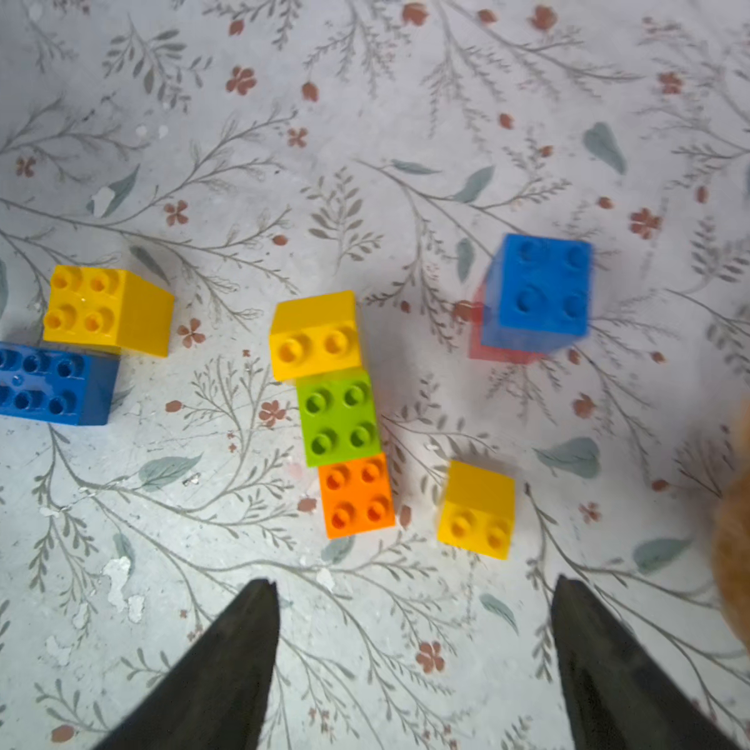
If you kept only the pixel columns with index above width / 2, would the small yellow plastic lego brick seen at <110, 310> still be visible? No.
To grab the small yellow plastic lego brick seen at <110, 310> from the side while staying clear of the orange brick seen at <356, 488>, approach from its right or left side, camera's view? Left.
